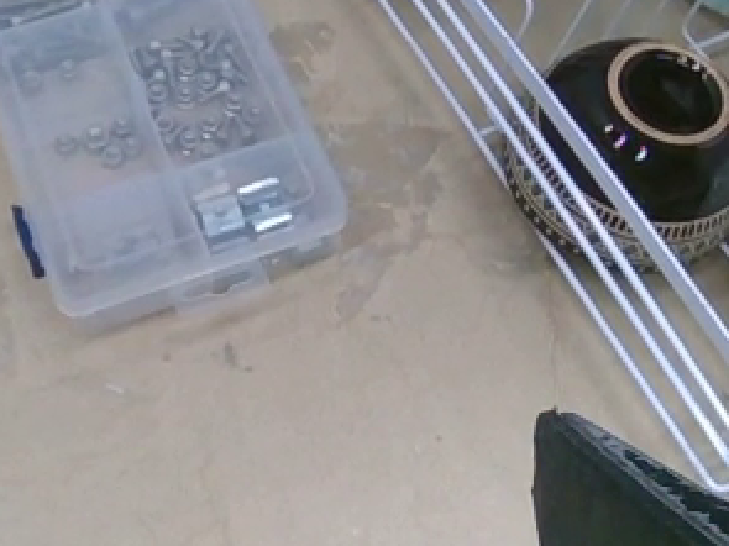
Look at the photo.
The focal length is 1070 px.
Q1. hey which is further back, the spot at (357, 45) or the spot at (206, 189)
A1. The spot at (357, 45)

Q2. hey which is further back, the spot at (112, 179) or the spot at (567, 38)
A2. The spot at (567, 38)

Q3. hey which is further back, the spot at (151, 28) or the spot at (25, 510)
A3. The spot at (151, 28)

Q4. Depth reading at the spot at (381, 208)?
A4. 521 millimetres

Q5. how far the spot at (151, 28) from the spot at (381, 208)
A5. 143 millimetres

